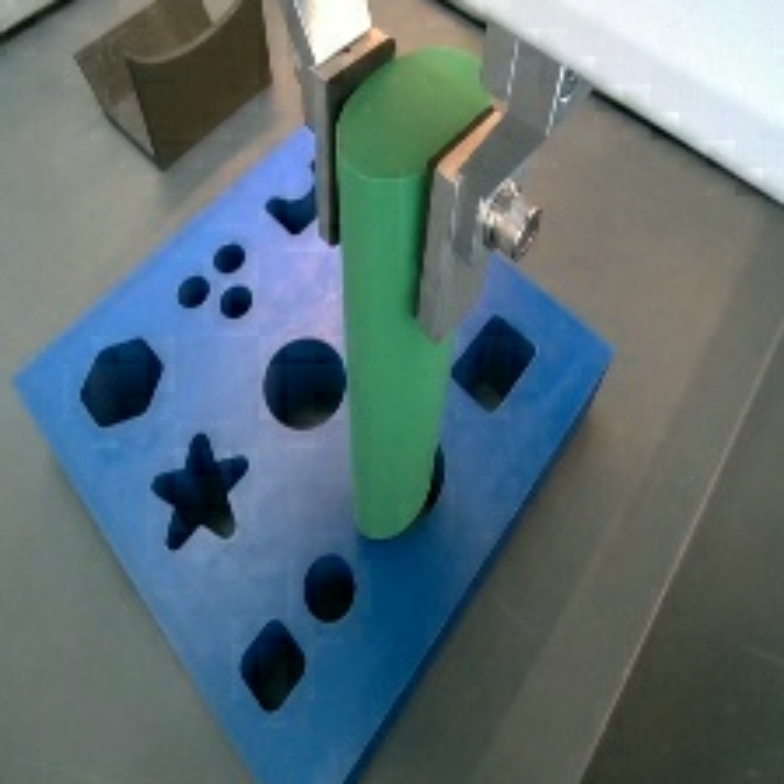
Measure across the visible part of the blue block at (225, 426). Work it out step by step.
Real span ≈ 23.4 cm
Edges: (76, 328), (470, 588)
Apparent span = √((470 − 76)² + (588 − 328)²) = 472 px
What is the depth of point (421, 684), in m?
0.268
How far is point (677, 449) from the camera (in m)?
0.319
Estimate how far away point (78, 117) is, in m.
0.468
